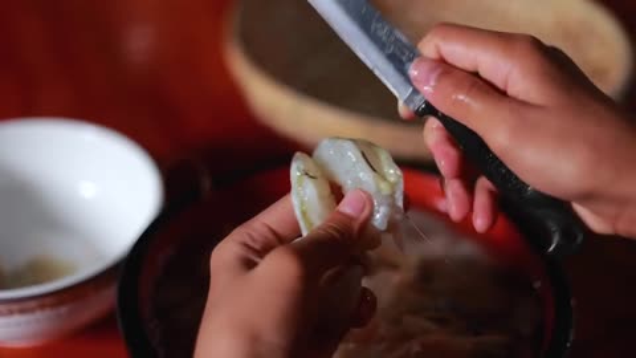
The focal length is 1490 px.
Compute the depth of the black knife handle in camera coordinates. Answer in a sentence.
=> From where the picture was taken, the black knife handle is about 78 cm away.
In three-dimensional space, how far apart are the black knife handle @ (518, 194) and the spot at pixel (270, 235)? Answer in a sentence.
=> The actual distance between the black knife handle @ (518, 194) and the spot at pixel (270, 235) is close to 15 cm.
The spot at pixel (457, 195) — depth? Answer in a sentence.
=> Along the camera's viewing axis, the spot at pixel (457, 195) is 82 cm out.
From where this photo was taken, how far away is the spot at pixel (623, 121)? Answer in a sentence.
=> The spot at pixel (623, 121) lies at roughly 73 cm from the camera.
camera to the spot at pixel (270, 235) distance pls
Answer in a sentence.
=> The depth of the spot at pixel (270, 235) is 72 cm.
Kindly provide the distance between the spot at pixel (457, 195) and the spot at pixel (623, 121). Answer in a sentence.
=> The estimated distance from the spot at pixel (623, 121) to the spot at pixel (457, 195) is 12 cm.
